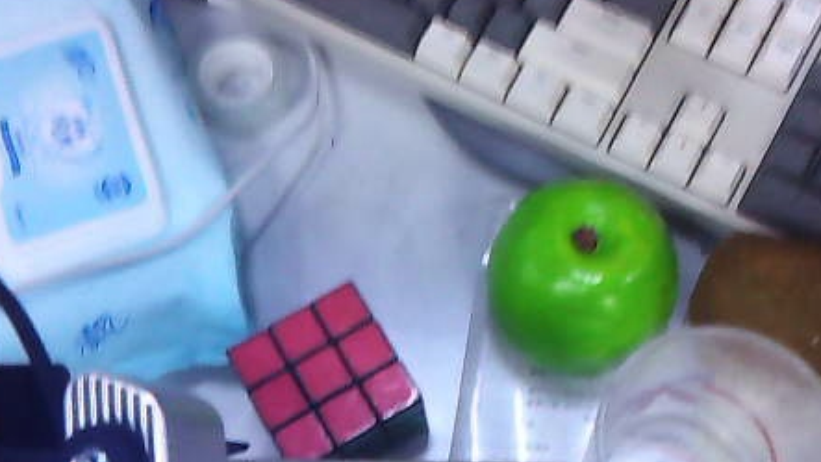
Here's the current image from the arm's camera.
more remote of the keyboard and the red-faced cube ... the keyboard
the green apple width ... 0.077m
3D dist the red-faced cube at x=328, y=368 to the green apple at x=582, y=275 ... 0.103m
